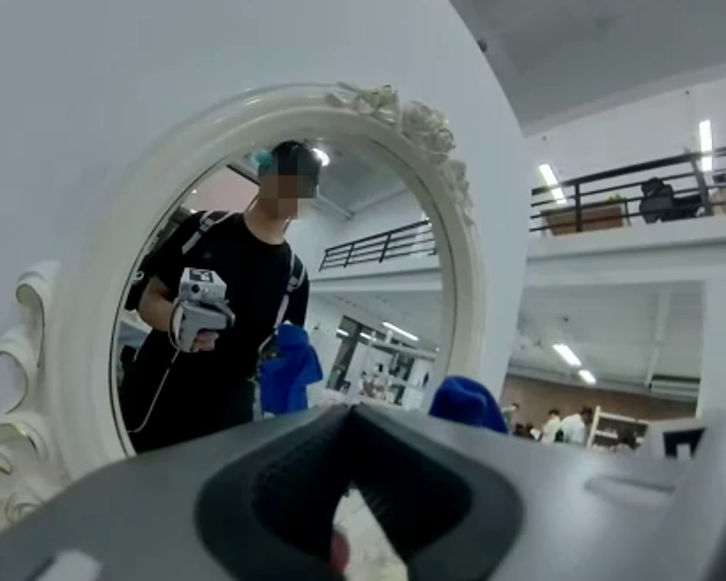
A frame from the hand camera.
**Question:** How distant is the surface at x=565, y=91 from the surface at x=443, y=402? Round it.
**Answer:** About 4.47 meters.

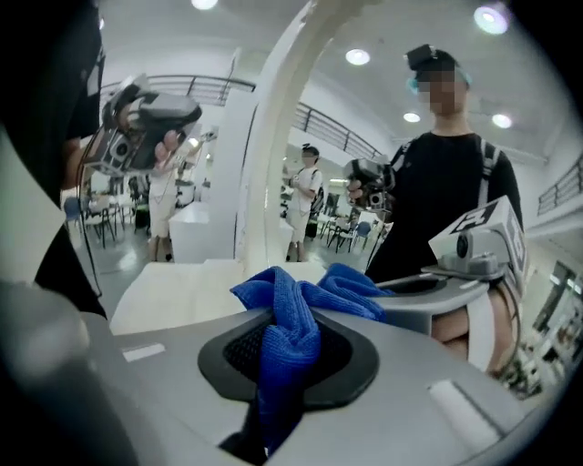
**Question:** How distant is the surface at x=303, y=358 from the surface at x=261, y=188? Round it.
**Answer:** About 0.28 meters.

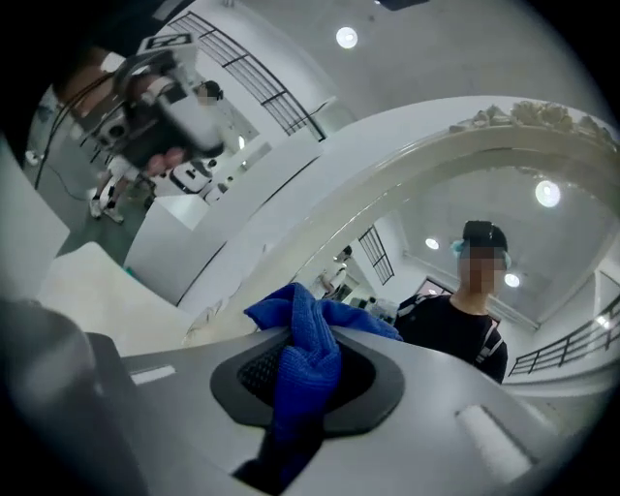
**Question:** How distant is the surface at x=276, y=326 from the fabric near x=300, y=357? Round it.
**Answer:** About 0.03 meters.

